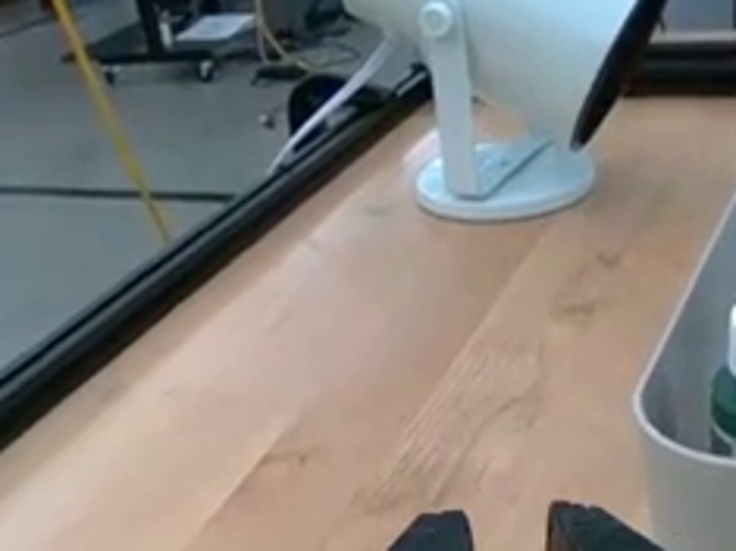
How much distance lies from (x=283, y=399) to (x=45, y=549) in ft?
0.368

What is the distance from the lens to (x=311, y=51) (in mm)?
3660

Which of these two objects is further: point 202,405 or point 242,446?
point 202,405

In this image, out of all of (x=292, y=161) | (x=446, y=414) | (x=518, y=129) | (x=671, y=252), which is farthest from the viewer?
(x=292, y=161)

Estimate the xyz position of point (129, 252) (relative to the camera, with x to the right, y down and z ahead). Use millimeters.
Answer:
(-598, -55, 2597)

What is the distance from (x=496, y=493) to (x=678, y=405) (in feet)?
0.321

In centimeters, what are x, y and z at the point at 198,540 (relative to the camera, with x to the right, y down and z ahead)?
(-5.8, 9.2, 34.8)

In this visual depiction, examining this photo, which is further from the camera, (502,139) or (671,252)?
(502,139)

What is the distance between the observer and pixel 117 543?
1.159ft

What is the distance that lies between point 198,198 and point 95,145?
84.1 centimetres

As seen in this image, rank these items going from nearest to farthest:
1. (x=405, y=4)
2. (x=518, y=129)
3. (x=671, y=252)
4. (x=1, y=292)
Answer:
1. (x=671, y=252)
2. (x=405, y=4)
3. (x=518, y=129)
4. (x=1, y=292)

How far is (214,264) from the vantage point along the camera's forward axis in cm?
55.4

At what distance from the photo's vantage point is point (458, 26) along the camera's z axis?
1.693 ft

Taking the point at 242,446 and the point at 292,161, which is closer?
the point at 242,446

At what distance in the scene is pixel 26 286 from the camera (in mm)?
2492

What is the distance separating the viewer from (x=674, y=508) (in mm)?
227

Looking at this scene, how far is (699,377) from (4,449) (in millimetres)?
283

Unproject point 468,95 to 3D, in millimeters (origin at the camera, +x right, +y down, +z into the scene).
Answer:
(53, -92, 533)

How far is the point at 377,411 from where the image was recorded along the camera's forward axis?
1.322 ft

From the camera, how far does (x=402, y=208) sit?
0.591 m

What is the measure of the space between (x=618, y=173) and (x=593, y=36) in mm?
112

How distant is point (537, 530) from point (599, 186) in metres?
0.296

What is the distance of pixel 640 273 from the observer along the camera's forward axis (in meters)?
0.475
